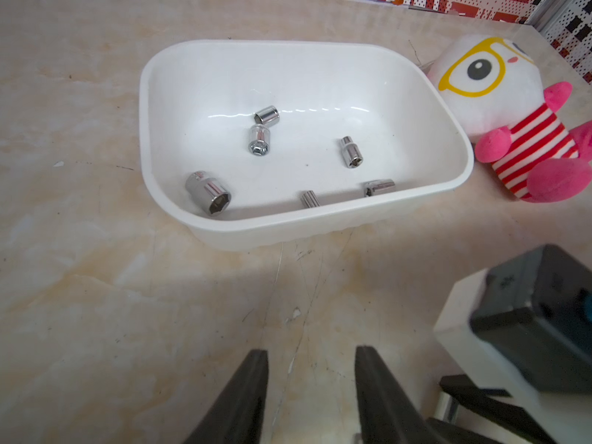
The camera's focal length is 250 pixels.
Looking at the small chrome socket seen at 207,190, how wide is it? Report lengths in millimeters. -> 23 millimeters
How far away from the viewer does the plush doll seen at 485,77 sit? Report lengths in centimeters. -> 25.1 centimeters
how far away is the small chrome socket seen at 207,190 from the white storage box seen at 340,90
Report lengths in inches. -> 7.0 inches
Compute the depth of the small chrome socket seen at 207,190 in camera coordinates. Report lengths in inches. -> 7.5 inches
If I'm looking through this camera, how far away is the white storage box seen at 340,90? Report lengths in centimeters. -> 27.3 centimeters
